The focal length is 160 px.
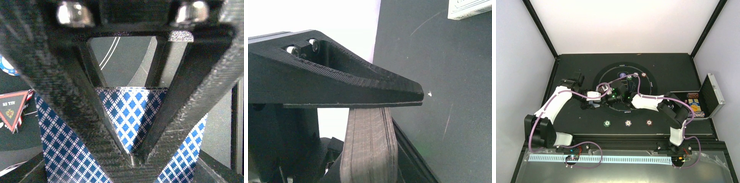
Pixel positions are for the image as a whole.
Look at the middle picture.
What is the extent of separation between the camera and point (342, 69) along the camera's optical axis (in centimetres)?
9.6

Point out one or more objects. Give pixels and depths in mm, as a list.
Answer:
- white label (474, 4): 167 mm

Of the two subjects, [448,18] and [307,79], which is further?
[448,18]

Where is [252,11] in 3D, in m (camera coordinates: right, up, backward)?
(-0.285, 0.192, -0.390)

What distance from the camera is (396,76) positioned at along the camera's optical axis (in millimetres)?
86

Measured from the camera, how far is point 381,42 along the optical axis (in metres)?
0.417

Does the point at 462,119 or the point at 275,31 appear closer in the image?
the point at 462,119

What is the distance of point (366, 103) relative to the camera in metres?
0.071

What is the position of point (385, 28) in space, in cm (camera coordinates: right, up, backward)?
(3.7, 15.0, -39.1)

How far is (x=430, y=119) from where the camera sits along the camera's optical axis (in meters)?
0.264

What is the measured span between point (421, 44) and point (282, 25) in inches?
14.17

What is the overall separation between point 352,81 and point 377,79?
22 mm

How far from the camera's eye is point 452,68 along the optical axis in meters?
0.218

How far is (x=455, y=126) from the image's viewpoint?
218 millimetres

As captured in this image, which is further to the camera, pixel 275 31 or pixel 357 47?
pixel 357 47

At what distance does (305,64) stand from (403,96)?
0.143 ft

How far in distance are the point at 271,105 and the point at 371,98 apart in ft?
0.164

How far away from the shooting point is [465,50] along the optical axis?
19.9 centimetres
